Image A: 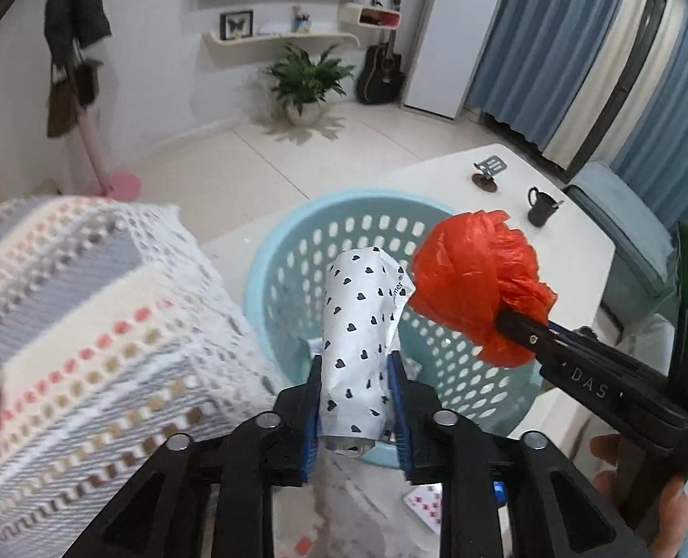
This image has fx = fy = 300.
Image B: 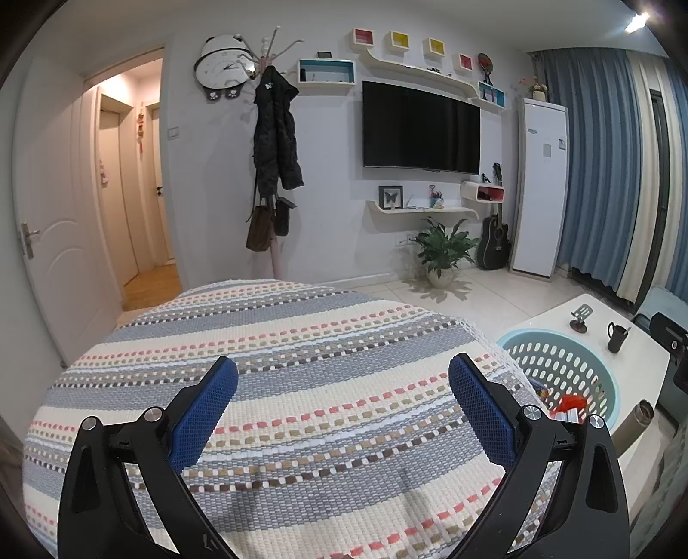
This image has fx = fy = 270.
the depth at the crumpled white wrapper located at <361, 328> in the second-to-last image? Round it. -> 0.1 m or so.
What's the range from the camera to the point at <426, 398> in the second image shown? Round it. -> 0.2 m, roughly.
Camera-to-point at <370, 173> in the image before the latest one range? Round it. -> The camera is 1.4 m from the point at <370, 173> in the image before the latest one.
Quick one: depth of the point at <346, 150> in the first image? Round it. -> About 1.5 m from the camera.
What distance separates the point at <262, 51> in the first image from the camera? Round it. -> It's 1.3 m away.
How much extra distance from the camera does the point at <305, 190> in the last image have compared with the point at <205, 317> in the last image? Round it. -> 1.3 m behind.
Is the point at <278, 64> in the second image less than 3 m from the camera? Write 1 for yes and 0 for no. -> 1
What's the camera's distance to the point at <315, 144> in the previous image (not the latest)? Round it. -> Depth: 1.5 m.
